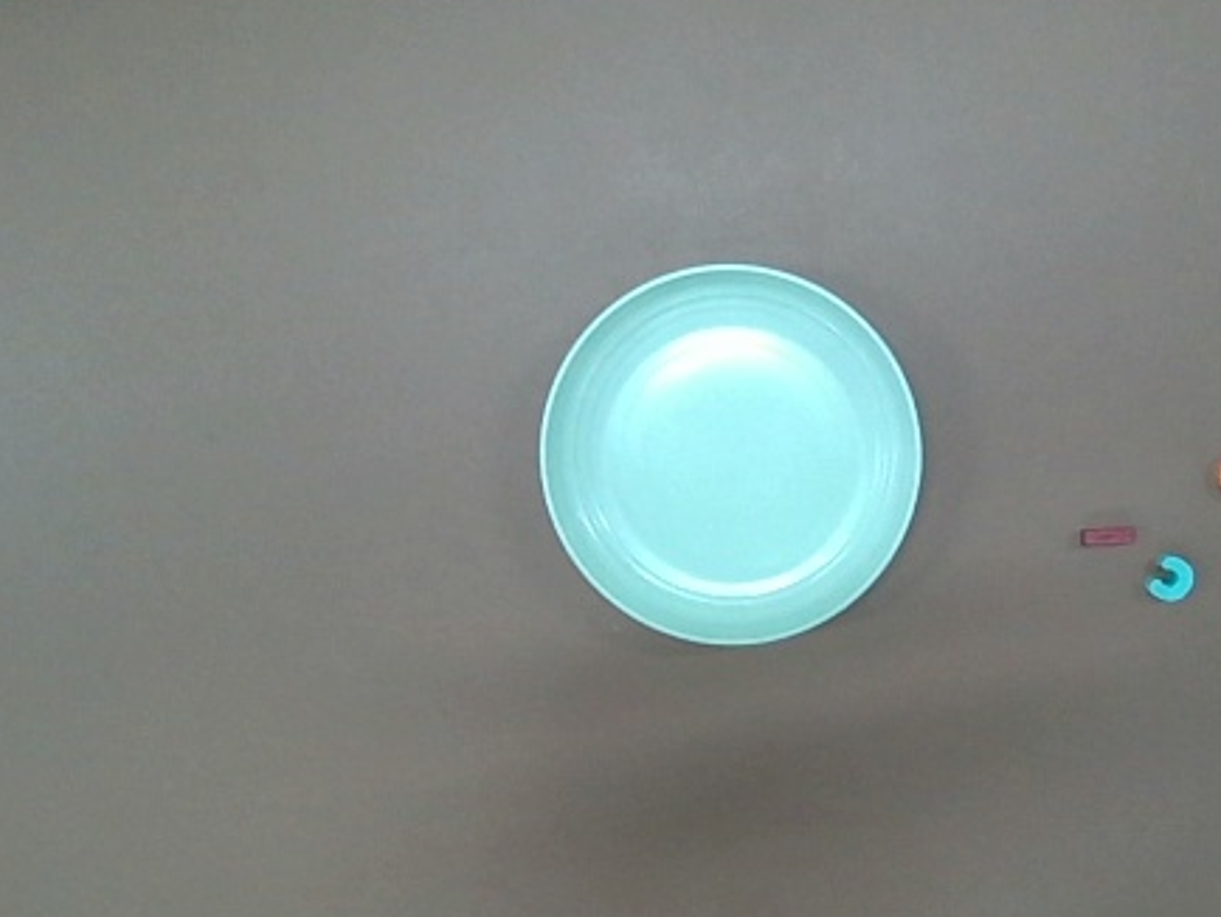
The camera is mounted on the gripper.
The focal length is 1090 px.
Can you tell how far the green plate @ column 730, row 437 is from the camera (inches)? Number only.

22.9

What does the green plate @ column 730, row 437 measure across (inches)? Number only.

7.8

